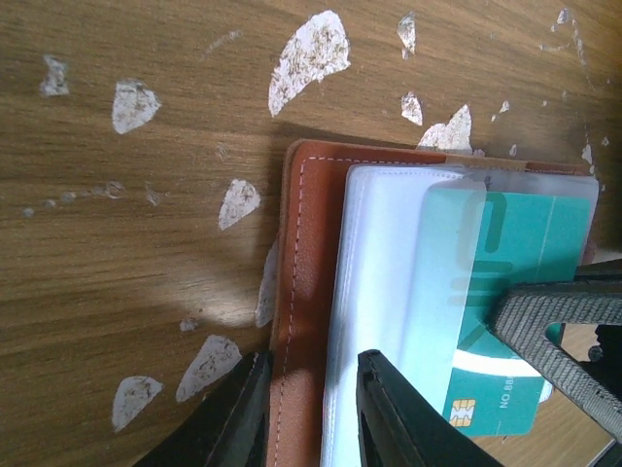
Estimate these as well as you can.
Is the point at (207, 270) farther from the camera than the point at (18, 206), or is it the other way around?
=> The point at (207, 270)
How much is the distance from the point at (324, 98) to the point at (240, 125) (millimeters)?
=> 22 millimetres
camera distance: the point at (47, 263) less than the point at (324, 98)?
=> Yes
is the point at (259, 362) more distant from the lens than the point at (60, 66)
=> Yes
